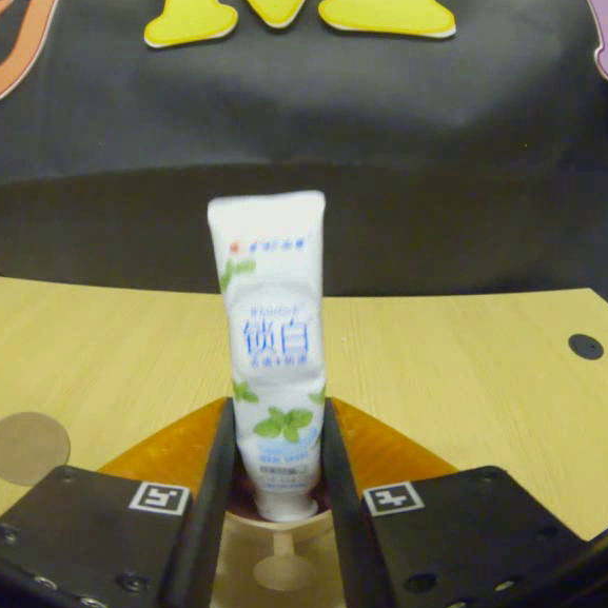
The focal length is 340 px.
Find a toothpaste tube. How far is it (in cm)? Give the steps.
Pixel: (274, 348)
Endpoints: (229, 357), (323, 357)
Span in pixels = 323 - 229 = 94 px
Physical span ≈ 3.2 cm
Distance from the camera = focal length * physical span / span in pixels = 340 * 3.2 / 94 = 11.6 cm
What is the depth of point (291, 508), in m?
0.11
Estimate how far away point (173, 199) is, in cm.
38.7
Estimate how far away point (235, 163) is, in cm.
35.9
